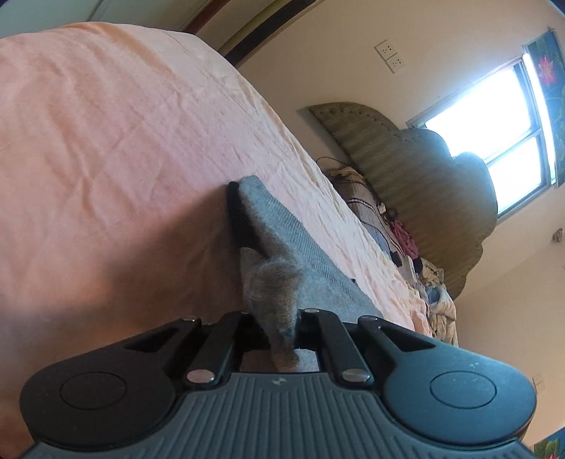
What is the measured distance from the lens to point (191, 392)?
2.10 inches

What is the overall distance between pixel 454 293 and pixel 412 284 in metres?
1.252

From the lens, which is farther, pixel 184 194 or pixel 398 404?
pixel 184 194

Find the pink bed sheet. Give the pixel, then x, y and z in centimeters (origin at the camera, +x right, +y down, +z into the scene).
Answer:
[106, 141], at (-14.4, -7.8, 17.7)

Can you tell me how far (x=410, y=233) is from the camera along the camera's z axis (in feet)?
5.348

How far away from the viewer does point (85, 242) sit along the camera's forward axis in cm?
13.5

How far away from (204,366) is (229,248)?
7.45 inches

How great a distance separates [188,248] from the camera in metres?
0.208

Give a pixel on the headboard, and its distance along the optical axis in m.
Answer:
(424, 177), 1.362 m

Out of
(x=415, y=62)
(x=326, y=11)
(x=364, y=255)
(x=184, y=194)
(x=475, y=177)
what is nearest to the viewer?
(x=184, y=194)

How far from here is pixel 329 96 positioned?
117.9 cm

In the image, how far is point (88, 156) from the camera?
0.158m

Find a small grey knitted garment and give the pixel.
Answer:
(283, 244)

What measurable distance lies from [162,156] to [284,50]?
1.134 meters

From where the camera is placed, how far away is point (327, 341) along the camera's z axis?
0.078 meters

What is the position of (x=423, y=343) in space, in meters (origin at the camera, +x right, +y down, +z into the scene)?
(0.047, 0.035, 0.072)

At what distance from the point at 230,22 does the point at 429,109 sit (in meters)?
1.138

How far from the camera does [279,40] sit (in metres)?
0.993

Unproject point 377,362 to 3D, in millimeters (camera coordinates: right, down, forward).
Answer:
(31, 40, 71)
